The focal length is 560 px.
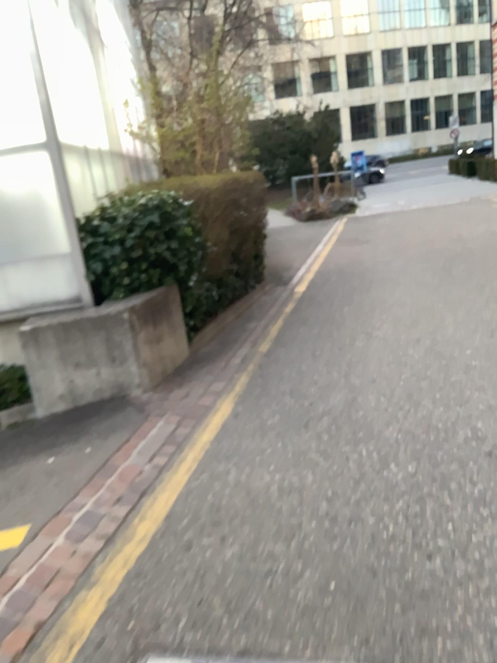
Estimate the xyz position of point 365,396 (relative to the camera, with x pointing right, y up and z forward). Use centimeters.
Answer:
(75, -46, 355)

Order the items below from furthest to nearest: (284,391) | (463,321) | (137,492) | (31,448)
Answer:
(463,321) → (284,391) → (31,448) → (137,492)

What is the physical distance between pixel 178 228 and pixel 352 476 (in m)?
2.71

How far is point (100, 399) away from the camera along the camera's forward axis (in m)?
4.11

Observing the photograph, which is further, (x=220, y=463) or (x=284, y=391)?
(x=284, y=391)

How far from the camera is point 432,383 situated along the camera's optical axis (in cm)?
357

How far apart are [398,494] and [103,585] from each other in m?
1.27

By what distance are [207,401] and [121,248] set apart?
4.26 feet

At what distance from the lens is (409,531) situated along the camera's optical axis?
2.19 meters

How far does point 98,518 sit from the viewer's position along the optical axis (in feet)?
8.48

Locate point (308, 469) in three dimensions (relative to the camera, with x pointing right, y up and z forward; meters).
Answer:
(0.30, -0.72, 2.77)

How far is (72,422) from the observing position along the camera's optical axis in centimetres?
376

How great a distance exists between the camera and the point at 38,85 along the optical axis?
12.1 feet

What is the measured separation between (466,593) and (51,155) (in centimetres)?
349

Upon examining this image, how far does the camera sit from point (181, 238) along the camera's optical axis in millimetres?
4652

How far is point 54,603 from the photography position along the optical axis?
6.73ft

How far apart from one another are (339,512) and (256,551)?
1.33 ft

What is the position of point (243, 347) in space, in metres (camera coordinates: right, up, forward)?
(-0.04, -0.20, 4.95)

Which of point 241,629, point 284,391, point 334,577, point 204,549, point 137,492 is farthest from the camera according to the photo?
point 284,391

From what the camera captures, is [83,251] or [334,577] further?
[83,251]

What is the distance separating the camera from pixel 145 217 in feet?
14.0

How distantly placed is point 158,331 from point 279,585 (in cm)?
266

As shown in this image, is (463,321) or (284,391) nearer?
(284,391)
